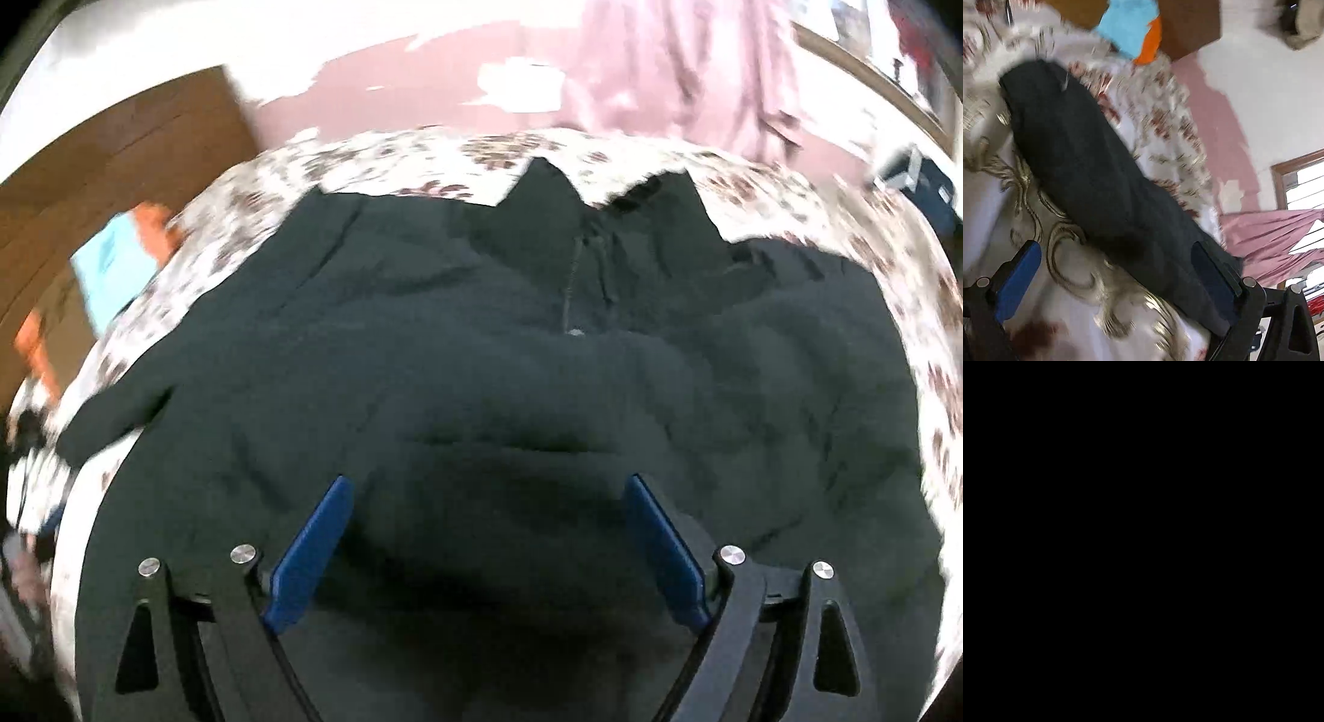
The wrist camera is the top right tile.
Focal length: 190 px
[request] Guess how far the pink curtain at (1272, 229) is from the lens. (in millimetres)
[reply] 1005 millimetres.
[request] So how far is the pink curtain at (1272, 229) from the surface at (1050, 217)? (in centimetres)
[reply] 130.4 centimetres.
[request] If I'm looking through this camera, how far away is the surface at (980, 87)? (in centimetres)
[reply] 8.2 centimetres.
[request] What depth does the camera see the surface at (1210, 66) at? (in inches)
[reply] 40.6 inches.
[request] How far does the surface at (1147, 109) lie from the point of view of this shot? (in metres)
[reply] 0.472 metres.
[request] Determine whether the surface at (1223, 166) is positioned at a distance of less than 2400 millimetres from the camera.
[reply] Yes.
